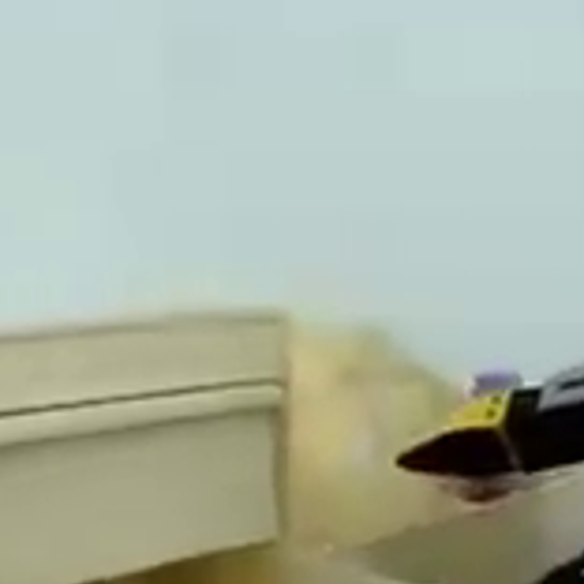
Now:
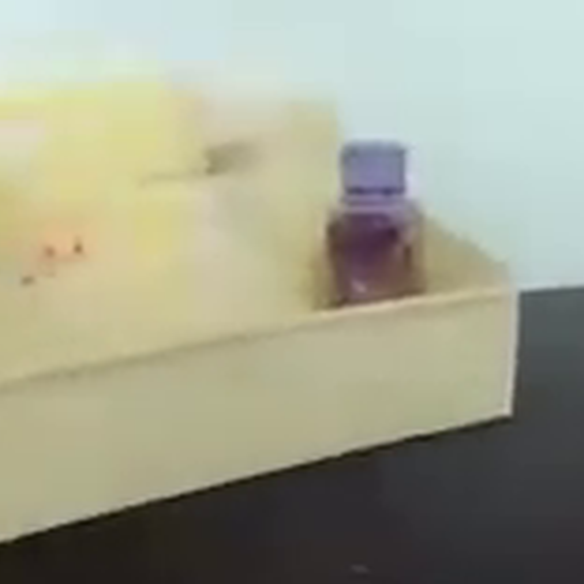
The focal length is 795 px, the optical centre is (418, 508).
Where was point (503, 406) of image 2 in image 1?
out of view
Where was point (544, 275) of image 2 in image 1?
hidden
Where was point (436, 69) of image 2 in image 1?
[448, 299]
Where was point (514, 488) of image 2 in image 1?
out of view
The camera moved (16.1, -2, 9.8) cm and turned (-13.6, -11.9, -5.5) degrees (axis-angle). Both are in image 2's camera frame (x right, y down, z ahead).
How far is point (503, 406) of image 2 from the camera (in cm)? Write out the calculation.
Match in image 1: out of view, so can't triangulate
Depth by eye ≈ 31.8 cm
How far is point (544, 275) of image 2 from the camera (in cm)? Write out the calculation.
Match in image 1: hidden, so can't triangulate
Depth by eye ≈ 57.2 cm
